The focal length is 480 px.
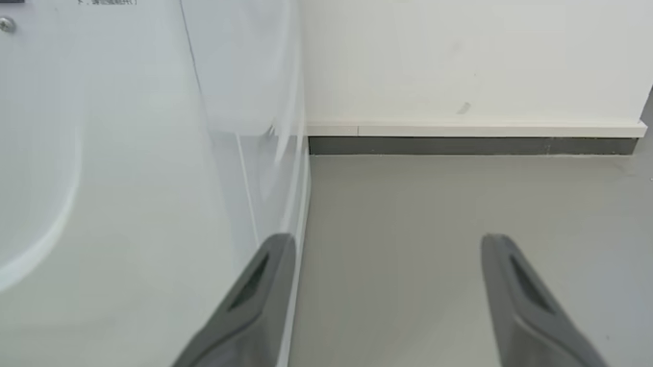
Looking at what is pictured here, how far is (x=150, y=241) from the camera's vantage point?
351 millimetres

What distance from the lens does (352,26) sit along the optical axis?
2.796 ft

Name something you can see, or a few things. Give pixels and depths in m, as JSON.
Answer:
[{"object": "machine", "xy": [104, 169], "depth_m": 0.315}, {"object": "dark baseboard", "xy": [478, 143], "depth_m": 0.954}]

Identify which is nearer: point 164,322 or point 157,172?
point 157,172

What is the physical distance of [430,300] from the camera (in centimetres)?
67.7

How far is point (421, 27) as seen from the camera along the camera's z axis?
33.00 inches

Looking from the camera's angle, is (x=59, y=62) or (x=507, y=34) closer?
(x=59, y=62)

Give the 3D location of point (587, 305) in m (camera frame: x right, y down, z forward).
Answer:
(0.379, 0.177, 0.641)

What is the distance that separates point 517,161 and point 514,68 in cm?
19.4

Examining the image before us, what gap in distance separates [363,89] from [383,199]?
214 millimetres

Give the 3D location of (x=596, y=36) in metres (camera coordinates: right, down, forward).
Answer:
(0.481, -0.266, 0.814)

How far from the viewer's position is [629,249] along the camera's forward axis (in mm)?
723

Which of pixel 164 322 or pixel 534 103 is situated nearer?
pixel 164 322

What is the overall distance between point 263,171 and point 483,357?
38.4 centimetres

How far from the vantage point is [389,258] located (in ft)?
2.48

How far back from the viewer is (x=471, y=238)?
0.78 metres

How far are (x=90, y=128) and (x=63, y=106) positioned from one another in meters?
0.03

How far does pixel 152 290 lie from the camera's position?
38.3cm
